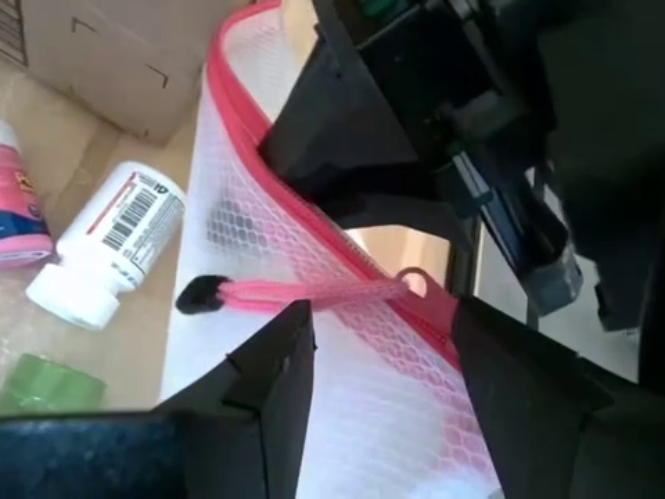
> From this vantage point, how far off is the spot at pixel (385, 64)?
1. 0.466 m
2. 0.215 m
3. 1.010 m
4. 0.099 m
4
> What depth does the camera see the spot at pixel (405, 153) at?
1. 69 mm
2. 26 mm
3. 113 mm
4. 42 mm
3
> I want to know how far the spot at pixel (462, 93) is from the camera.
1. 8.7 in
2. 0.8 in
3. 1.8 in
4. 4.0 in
4
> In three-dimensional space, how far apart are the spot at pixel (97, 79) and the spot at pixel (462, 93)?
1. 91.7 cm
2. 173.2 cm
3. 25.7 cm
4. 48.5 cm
3
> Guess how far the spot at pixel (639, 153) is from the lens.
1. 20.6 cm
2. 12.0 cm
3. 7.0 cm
3
